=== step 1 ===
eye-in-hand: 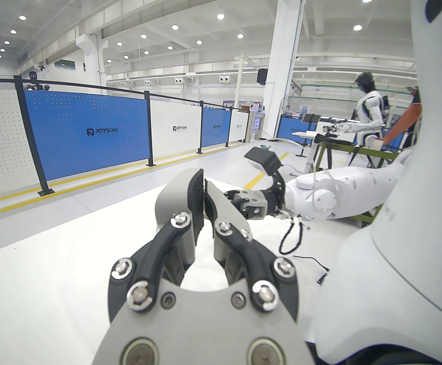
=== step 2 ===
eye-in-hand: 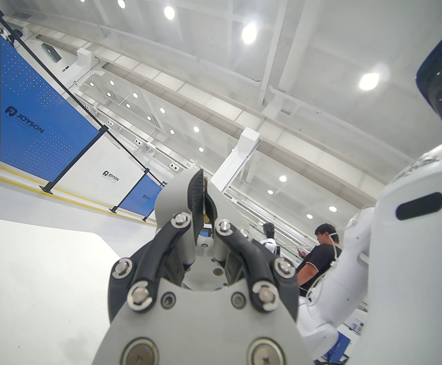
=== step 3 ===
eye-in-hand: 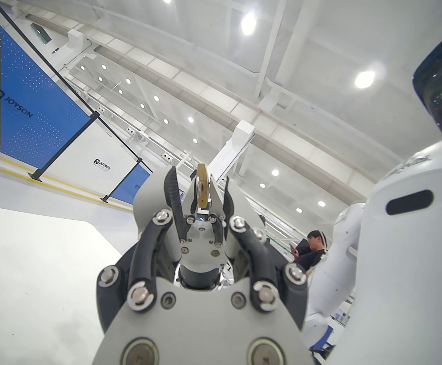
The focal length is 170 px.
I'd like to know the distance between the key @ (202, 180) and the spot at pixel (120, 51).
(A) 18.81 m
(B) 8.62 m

(B) 8.62 m

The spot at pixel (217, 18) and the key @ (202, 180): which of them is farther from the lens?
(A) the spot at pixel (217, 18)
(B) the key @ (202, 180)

(A) the spot at pixel (217, 18)

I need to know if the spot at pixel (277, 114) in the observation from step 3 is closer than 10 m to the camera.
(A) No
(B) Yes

(B) Yes

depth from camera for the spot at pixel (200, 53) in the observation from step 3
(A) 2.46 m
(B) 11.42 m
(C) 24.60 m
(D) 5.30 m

(D) 5.30 m

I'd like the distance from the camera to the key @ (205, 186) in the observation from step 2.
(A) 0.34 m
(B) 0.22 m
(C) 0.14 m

(C) 0.14 m

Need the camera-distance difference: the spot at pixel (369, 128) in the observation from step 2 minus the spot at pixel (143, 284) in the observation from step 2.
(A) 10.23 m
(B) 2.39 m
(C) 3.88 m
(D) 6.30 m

(C) 3.88 m

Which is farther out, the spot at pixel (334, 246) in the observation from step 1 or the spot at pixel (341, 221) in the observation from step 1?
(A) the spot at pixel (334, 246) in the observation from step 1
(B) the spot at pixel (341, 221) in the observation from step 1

(B) the spot at pixel (341, 221) in the observation from step 1

